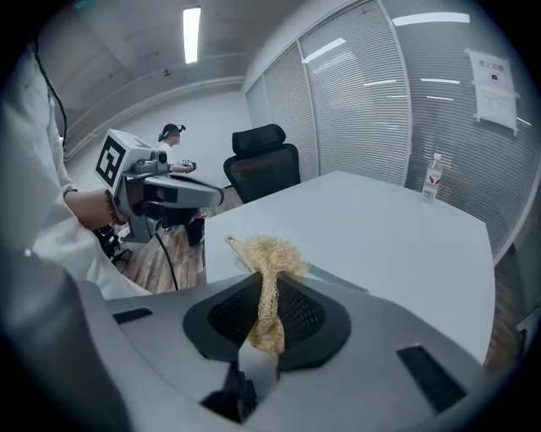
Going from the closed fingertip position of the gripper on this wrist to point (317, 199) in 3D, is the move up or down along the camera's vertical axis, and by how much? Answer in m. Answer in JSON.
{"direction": "up", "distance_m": 0.116}

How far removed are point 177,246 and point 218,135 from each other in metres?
2.464

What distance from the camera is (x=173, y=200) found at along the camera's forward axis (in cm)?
11.7

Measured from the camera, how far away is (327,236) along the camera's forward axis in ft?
1.171

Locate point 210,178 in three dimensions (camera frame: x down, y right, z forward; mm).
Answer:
(-830, -1455, 2792)

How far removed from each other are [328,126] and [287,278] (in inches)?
60.27

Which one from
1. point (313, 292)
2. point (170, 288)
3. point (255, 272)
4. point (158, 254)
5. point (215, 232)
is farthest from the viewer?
point (158, 254)

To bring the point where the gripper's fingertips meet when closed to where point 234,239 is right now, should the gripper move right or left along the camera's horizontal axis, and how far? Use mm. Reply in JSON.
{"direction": "left", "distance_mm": 96}

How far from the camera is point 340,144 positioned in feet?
3.678

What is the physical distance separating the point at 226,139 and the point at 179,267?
2725 millimetres

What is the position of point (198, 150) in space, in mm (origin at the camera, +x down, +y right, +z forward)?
(-1419, -1654, 2480)

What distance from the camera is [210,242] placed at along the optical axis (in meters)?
0.431

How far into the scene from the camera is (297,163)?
790 mm

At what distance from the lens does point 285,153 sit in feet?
2.419

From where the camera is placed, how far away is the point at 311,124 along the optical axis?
130.4cm

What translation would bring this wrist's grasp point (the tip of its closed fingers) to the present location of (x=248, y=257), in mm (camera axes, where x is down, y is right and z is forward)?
(-10, -15, 12)

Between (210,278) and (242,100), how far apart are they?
3566mm

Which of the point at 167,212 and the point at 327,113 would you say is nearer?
the point at 167,212

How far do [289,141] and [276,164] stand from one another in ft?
4.466

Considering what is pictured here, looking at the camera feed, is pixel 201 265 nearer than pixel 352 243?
No

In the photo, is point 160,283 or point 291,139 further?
point 291,139

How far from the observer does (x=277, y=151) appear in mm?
723

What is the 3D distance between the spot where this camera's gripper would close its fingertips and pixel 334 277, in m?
0.210

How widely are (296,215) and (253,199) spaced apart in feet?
1.156

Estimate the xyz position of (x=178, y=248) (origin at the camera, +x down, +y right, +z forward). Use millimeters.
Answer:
(481, -1280, 1505)

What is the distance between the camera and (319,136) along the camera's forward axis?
1.289 m

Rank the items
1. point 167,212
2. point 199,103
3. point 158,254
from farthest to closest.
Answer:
point 199,103
point 158,254
point 167,212
